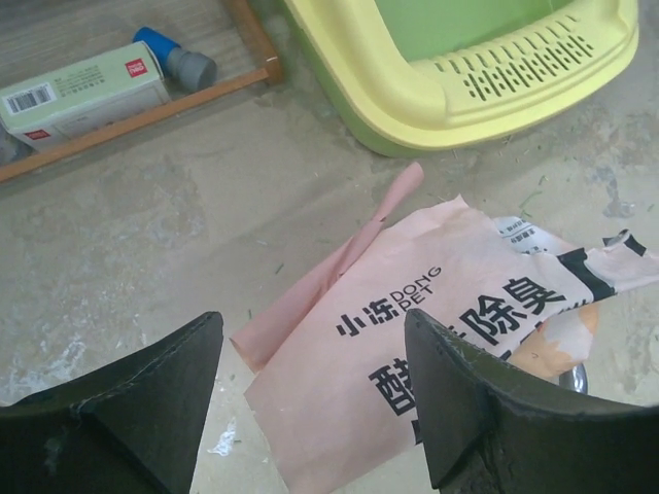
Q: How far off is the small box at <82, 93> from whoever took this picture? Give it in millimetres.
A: It's 286mm away.
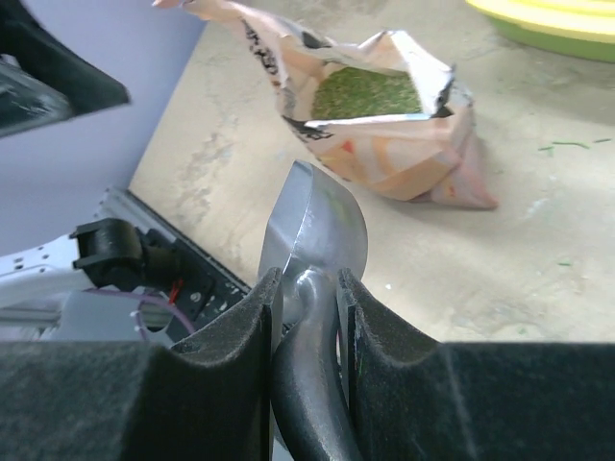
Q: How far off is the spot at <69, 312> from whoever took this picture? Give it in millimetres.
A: It's 753mm away.
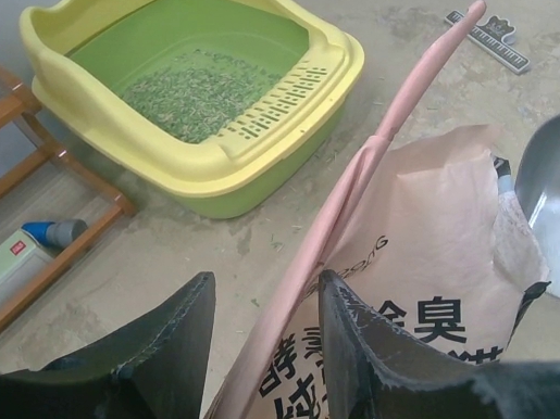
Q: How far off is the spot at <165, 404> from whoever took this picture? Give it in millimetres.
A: It's 78mm away.
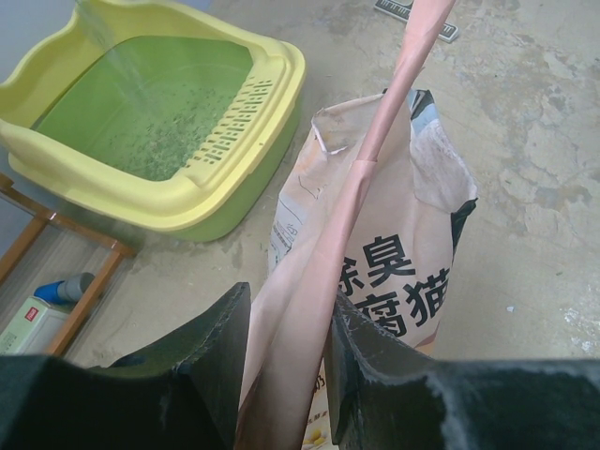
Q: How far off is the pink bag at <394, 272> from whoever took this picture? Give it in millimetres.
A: It's 180mm away.
